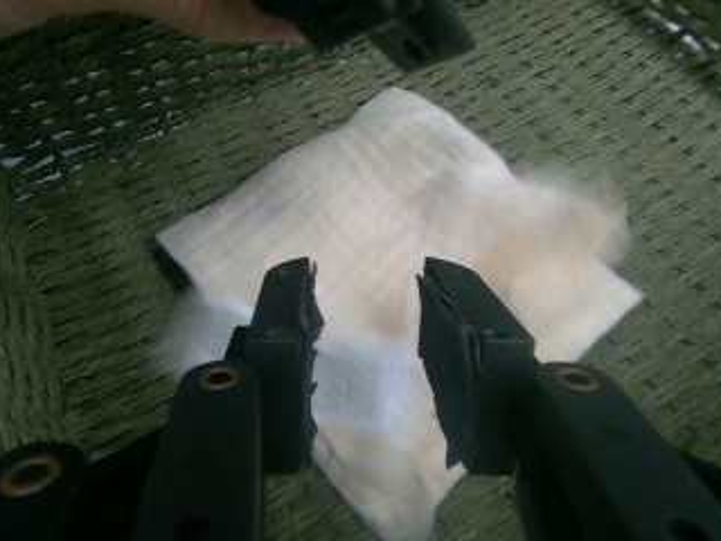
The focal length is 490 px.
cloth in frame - YES
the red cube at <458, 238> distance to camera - not in frame
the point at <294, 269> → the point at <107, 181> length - 17.4 cm
